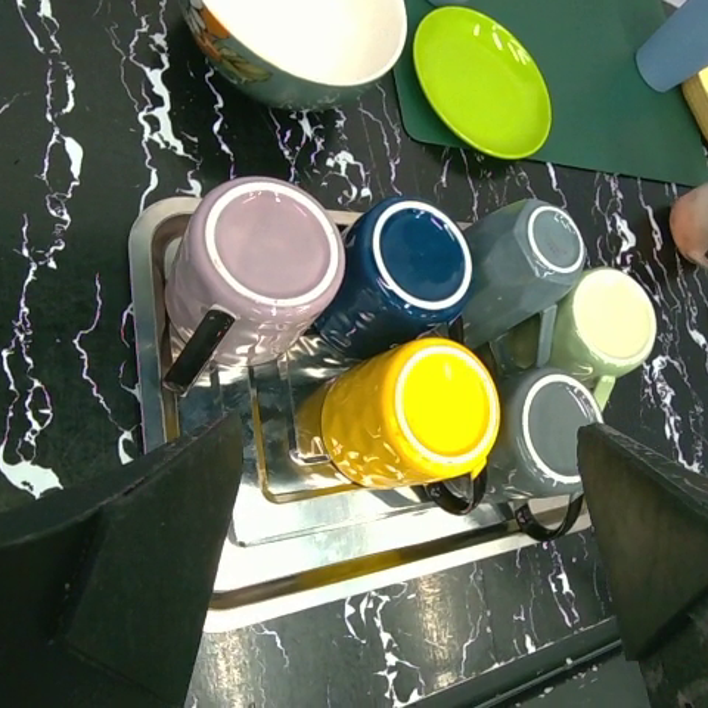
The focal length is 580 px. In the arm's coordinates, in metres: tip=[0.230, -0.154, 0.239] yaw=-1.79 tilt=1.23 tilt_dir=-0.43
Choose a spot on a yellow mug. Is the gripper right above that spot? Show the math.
Yellow mug: pixel (410, 419)
Going straight down, the gripper lands at: (219, 490)
Offset right in the image ≈ 0.079 m
Offset up in the image ≈ 0.036 m
Image right, in the arm's axes = (cos(yaw), sin(yaw)) = (cos(-1.79), sin(-1.79)) = (-0.217, -0.976)
Image up, in the arm's axes = (-sin(yaw), cos(yaw)) = (0.976, -0.217)
Move = offset right · image right + offset up · image up = 0.079 · (-0.217, -0.976) + 0.036 · (0.976, -0.217) = (0.018, -0.085) m
Goal = tip + move = (0.230, -0.154) + (0.018, -0.085) = (0.248, -0.239) m
Distance to move = √(0.018² + (-0.085)²) = 0.087 m
Lined up (within 0.02 m)? 0.087 ≥ 0.02, so no
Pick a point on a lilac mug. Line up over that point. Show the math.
Lilac mug: pixel (260, 257)
Going straight down, the gripper lands at: (219, 490)
Offset right in the image ≈ -0.011 m, after correcting for the viewing angle (in raw pixels, the point is right of the landing spot)
Offset up in the image ≈ 0.110 m
Image right, in the arm's axes = (cos(yaw), sin(yaw)) = (cos(-1.79), sin(-1.79)) = (-0.217, -0.976)
Image up, in the arm's axes = (-sin(yaw), cos(yaw)) = (0.976, -0.217)
Move = offset right · image right + offset up · image up = -0.011 · (-0.217, -0.976) + 0.110 · (0.976, -0.217) = (0.110, -0.013) m
Goal = tip + move = (0.230, -0.154) + (0.110, -0.013) = (0.340, -0.167) m
Distance to move = √(0.110² + (-0.013)²) = 0.111 m
Lined up already (within 0.02 m)? 0.111 ≥ 0.02, so no
